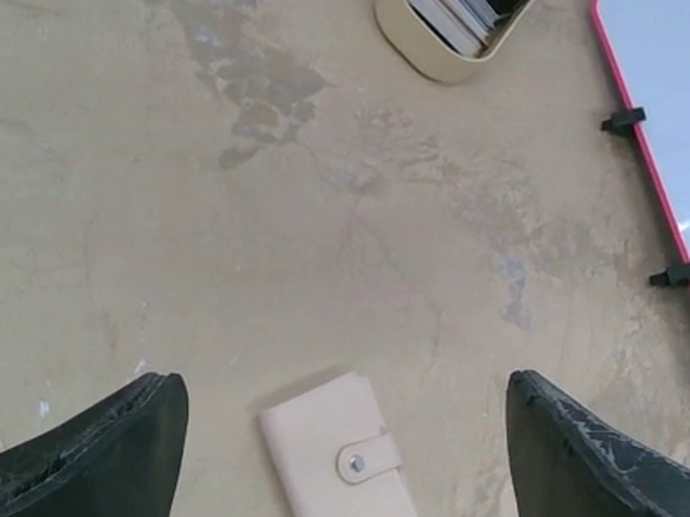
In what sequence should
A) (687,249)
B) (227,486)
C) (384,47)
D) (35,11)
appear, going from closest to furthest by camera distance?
(227,486) < (35,11) < (384,47) < (687,249)

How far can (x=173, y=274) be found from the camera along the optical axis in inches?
17.65

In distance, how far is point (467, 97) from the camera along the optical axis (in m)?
0.616

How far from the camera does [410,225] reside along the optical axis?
546 millimetres

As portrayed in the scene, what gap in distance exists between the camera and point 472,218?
57.8 cm

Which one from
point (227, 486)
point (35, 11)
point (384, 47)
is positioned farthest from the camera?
point (384, 47)

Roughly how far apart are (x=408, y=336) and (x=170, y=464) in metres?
0.387

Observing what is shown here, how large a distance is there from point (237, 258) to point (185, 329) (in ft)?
0.188

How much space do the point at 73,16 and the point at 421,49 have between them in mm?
252

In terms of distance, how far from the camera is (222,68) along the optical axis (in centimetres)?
50.9

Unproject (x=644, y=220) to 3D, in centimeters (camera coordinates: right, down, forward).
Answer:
(28.0, -3.6, 68.0)

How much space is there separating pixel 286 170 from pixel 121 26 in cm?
13.8

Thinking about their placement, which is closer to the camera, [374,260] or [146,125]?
[146,125]

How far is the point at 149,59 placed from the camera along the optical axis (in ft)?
1.591

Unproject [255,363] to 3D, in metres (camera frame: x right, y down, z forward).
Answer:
(-0.054, 0.064, 0.456)

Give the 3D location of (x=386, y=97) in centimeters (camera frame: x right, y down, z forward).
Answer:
(3.3, -12.4, 57.3)

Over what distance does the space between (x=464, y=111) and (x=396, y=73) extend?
0.219 feet

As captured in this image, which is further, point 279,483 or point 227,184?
point 227,184

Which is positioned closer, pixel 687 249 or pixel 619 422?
pixel 619 422

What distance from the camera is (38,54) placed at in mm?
450

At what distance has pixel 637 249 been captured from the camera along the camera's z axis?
2.172ft

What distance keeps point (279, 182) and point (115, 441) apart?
1.328 feet

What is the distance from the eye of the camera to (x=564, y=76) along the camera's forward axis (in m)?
0.687
